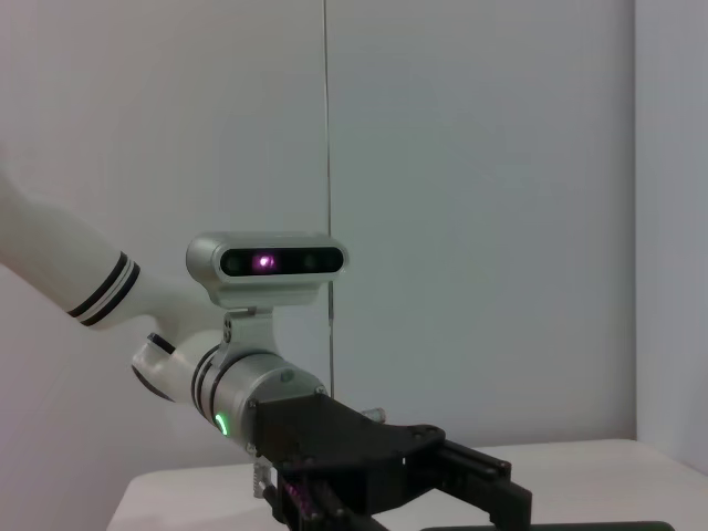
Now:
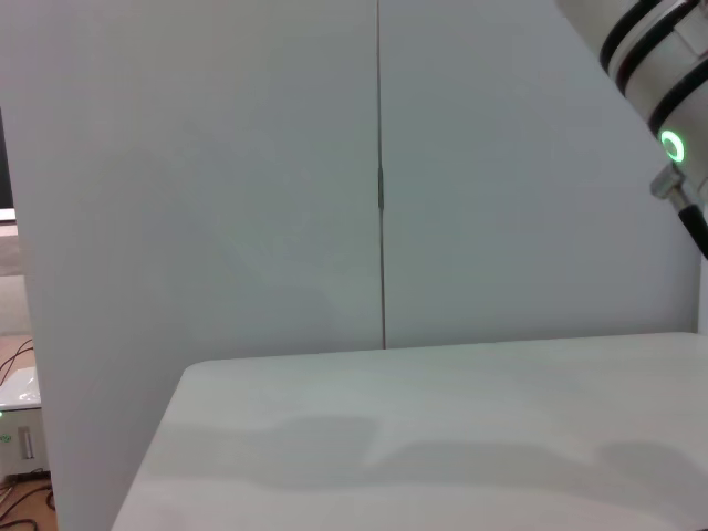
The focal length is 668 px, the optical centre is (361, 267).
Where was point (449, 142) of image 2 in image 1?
[396, 255]
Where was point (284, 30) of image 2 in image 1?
[240, 153]
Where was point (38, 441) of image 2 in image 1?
out of view
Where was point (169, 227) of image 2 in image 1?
[122, 336]
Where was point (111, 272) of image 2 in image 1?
[61, 381]
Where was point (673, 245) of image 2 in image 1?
[610, 353]
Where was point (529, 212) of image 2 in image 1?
[473, 322]
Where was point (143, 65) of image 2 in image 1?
[103, 184]
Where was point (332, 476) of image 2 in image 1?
out of view
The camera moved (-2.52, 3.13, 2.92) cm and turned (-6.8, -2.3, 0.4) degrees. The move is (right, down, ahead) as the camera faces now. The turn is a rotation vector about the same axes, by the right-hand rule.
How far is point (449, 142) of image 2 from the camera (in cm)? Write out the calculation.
In image 1: (396, 255)
Lens distortion: small
Corrected for the turn = (396, 255) rotated by (6.8, 2.3, -0.4) degrees = (423, 175)
Shift in y = 175 - 142 = 33 px
Pixels from centre = 175 - 267 = -92 px
Depth = (focal length * move down - pixels from centre * move ahead) / shift = (668 * 3.13 - (-92) * 2.92) / 33 = (2090.84 - (-268.64)) / 33 = 2359.48 / 33 = 71.5 cm
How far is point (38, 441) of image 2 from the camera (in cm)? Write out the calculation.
In image 1: out of view, so can't triangulate
Depth ≈ 183.2 cm
